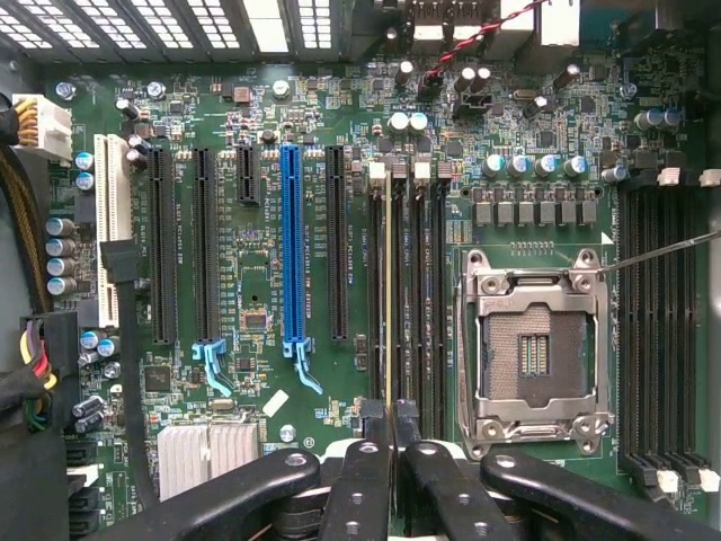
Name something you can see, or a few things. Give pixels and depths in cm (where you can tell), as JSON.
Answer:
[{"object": "empty processor socket", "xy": [535, 344], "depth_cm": 21.6}, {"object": "motherboard", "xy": [249, 283], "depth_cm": 21.3}, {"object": "ram", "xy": [389, 283]}]

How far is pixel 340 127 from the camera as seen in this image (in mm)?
213

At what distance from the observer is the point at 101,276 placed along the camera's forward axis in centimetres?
19.5

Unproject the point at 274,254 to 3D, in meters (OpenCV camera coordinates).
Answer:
(-0.041, -0.011, 0.213)

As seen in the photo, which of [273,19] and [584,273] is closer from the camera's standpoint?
[273,19]

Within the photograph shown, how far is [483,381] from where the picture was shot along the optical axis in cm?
21.5

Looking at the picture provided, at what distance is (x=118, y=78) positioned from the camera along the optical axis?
0.683 feet

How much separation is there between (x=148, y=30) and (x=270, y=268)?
11.3 centimetres

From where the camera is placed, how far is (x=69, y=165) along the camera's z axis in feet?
0.679

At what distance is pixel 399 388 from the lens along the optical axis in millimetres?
214

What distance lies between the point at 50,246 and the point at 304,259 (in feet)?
0.380

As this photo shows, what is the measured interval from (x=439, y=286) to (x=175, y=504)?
155mm

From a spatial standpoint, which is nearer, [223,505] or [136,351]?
[223,505]

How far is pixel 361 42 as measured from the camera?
0.211 meters

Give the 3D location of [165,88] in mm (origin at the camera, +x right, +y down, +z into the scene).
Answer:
(-92, -89, 209)

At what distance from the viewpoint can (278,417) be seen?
0.215m

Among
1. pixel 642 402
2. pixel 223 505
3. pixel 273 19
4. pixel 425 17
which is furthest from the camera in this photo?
pixel 642 402

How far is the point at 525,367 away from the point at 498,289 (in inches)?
1.63
